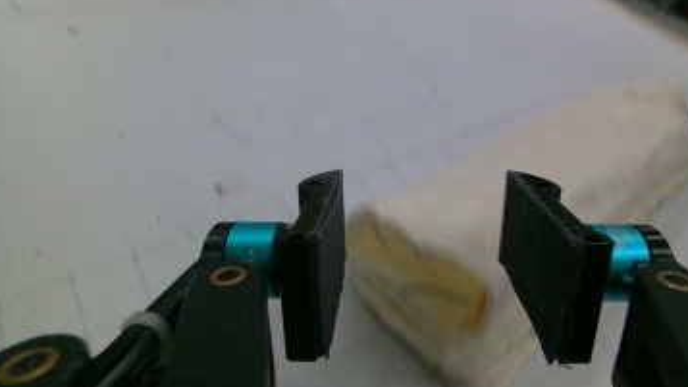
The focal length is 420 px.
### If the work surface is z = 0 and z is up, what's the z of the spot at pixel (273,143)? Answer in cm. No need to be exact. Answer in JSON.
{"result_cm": 0}

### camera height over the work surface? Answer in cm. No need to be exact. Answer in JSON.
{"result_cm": 14}

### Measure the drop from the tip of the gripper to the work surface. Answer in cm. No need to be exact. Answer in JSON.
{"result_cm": 6}

